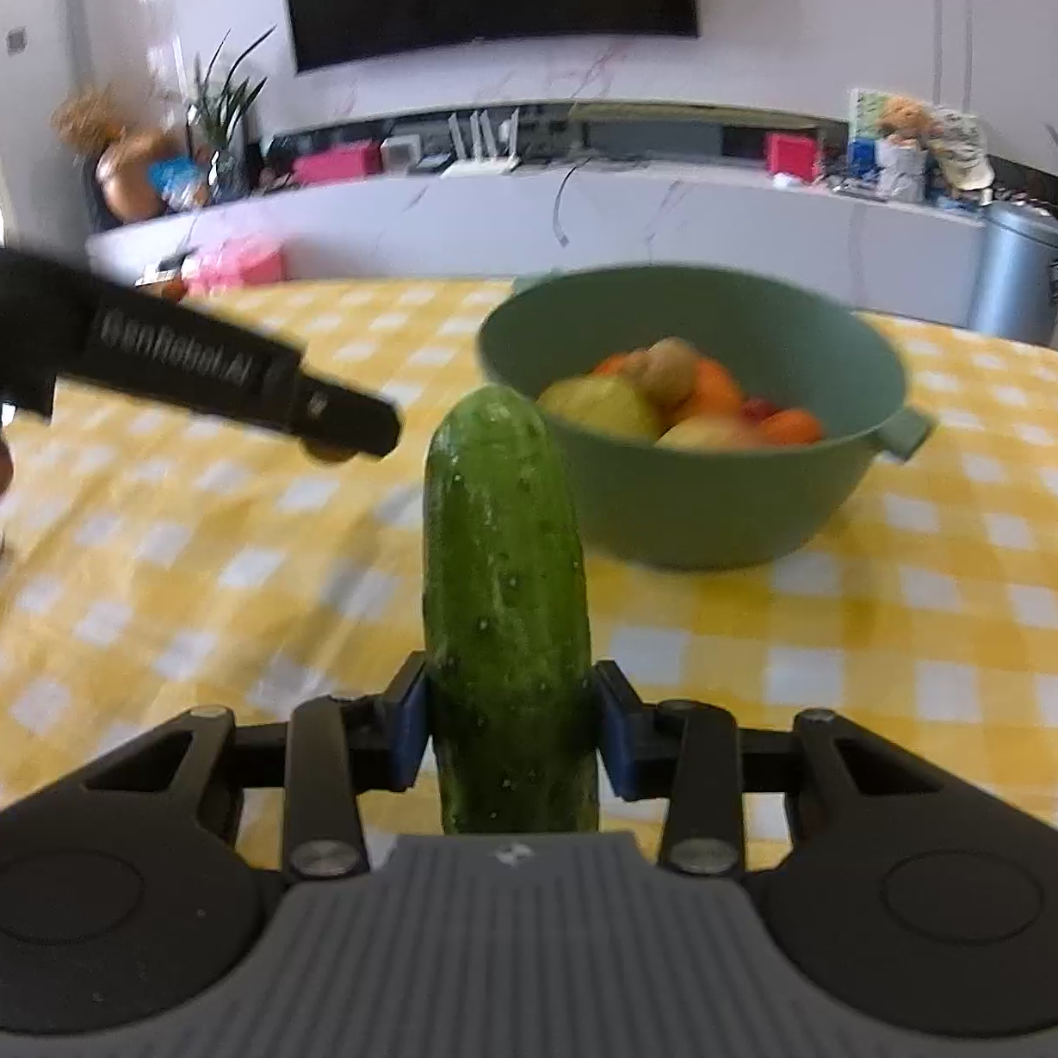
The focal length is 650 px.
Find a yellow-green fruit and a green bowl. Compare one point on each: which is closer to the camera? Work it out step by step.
Yellow-green fruit: pixel (603, 403), depth ≈ 27.2 cm
Green bowl: pixel (671, 508), depth ≈ 22.6 cm
Compare the depths: 22.6 < 27.2
Closer: green bowl
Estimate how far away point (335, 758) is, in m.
0.077
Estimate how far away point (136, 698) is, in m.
0.234
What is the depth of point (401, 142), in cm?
175.6
